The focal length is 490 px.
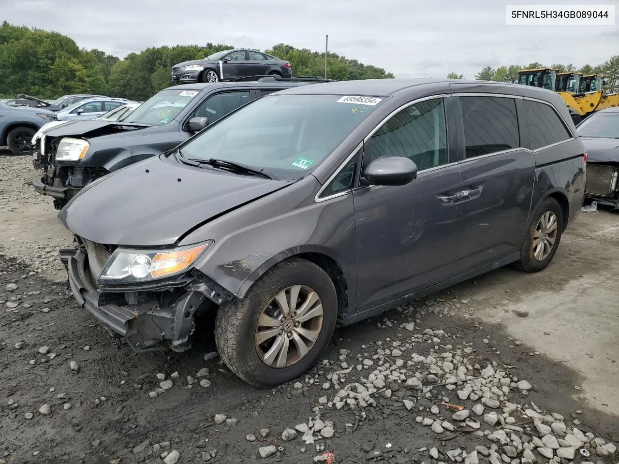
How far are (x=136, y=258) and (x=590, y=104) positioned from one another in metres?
20.3

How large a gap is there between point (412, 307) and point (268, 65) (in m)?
13.7

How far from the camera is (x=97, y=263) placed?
292 cm

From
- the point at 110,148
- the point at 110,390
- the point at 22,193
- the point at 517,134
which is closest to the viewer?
the point at 110,390

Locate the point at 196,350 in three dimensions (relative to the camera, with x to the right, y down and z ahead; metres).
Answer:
(-0.76, 0.80, 3.31)

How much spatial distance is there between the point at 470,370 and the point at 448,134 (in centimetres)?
168

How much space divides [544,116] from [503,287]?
164 cm

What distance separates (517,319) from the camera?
388cm

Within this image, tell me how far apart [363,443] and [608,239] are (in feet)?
17.0

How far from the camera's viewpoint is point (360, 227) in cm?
304

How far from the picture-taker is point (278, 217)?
2.73 metres

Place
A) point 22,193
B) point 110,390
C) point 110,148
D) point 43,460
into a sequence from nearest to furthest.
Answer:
point 43,460 < point 110,390 < point 110,148 < point 22,193

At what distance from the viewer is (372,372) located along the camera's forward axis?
3.07m

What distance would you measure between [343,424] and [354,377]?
0.45m

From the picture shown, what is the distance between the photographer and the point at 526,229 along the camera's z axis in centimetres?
438

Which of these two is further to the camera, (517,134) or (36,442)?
(517,134)

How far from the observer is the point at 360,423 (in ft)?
8.58

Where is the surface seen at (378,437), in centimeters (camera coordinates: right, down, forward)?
(35, 105, 251)

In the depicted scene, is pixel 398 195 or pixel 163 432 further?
pixel 398 195

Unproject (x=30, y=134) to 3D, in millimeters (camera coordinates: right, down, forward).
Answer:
(-7413, -2599, 13047)

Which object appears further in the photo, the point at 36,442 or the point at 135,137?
the point at 135,137

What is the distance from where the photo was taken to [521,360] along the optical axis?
128 inches

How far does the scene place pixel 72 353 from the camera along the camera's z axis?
328cm
